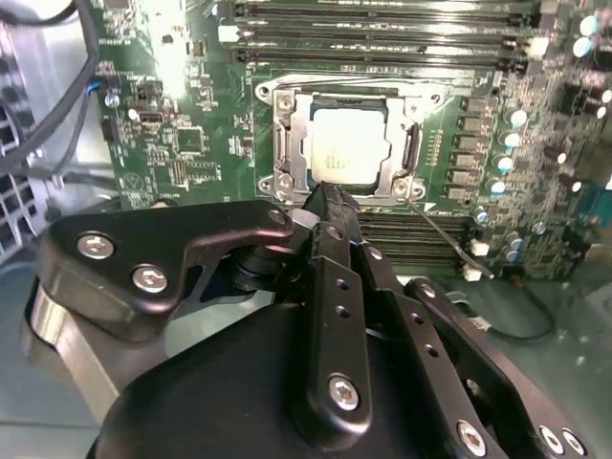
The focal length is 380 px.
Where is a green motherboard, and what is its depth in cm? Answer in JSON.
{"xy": [462, 109], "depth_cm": 20.8}
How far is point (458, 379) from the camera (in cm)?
7.8
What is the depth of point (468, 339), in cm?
10.1
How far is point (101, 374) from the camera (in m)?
0.062
